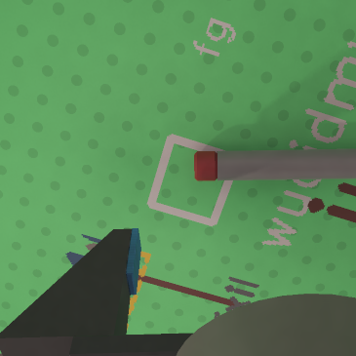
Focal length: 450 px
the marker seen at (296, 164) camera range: 6.3 inches
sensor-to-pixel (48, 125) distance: 6.7 inches
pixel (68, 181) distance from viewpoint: 7.0 inches
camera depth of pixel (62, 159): 6.9 inches
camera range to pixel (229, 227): 7.2 inches
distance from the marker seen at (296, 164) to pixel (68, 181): 3.5 inches
